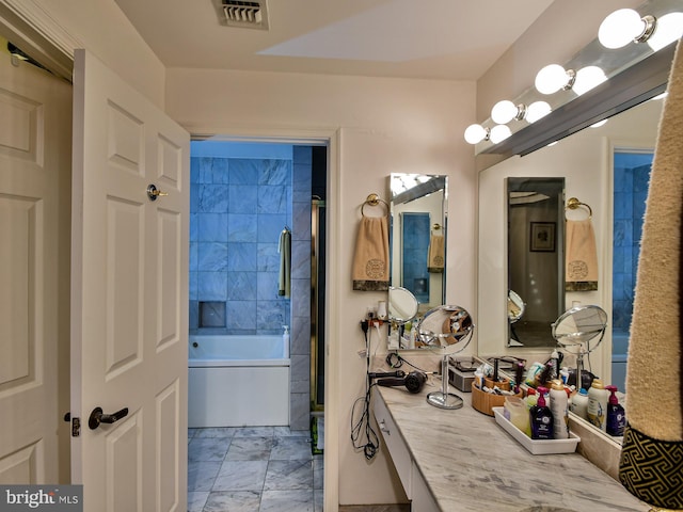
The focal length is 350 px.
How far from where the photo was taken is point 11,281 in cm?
106

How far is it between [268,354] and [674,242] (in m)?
3.61

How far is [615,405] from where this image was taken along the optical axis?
1.07m

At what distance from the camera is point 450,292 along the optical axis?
75.9 inches

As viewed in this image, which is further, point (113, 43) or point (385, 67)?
point (385, 67)

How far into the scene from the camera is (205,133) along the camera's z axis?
1.81 meters

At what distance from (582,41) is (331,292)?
145 centimetres

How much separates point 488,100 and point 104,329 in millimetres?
1977

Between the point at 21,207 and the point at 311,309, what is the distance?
202cm

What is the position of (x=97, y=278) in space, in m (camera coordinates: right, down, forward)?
(-0.77, 0.07, 1.08)

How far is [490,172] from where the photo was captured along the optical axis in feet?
5.84

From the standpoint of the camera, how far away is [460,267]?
1.94m

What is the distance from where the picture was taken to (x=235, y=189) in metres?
3.68

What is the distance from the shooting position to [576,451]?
1.16 metres

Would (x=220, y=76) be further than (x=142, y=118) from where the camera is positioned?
Yes

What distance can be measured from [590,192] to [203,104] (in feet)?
5.85

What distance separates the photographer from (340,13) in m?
1.38

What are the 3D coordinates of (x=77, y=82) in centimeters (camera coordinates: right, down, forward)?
(-78, -51, 102)

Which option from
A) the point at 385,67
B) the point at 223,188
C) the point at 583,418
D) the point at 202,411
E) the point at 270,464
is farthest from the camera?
the point at 223,188

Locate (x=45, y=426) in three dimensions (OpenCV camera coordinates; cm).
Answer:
(-99, 57, 115)

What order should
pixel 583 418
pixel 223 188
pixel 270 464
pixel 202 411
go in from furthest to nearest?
pixel 223 188 > pixel 202 411 > pixel 270 464 > pixel 583 418

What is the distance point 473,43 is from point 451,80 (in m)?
0.34
